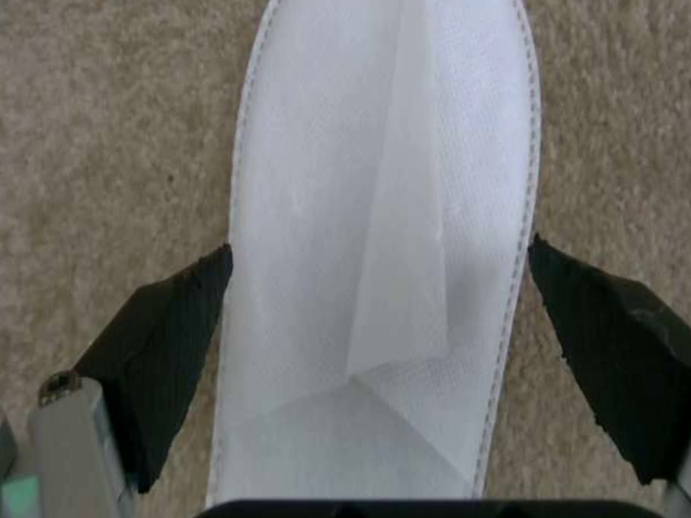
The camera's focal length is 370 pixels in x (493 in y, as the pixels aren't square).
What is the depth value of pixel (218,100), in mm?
approximately 150 mm

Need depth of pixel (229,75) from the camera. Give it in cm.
approximately 15.0 cm

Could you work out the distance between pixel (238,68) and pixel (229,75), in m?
approximately 0.004 m

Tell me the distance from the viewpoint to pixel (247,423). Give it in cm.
approximately 13.5 cm

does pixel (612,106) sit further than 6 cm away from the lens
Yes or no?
yes

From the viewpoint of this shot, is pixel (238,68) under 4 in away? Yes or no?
no

